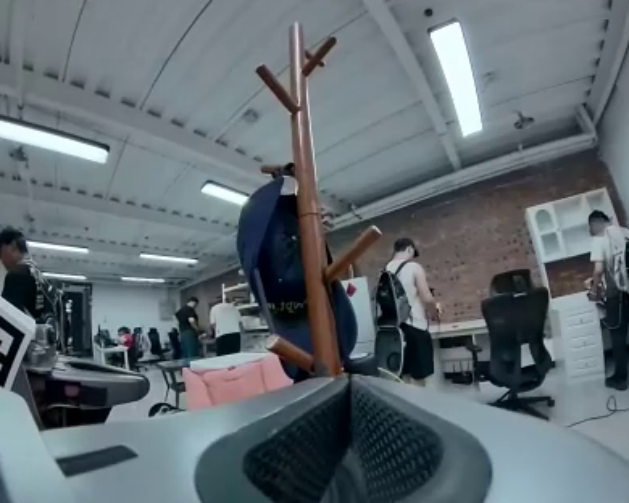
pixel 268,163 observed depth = 9.2 ft.
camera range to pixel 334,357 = 0.9 ft.
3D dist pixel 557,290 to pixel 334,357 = 10.2 ft.
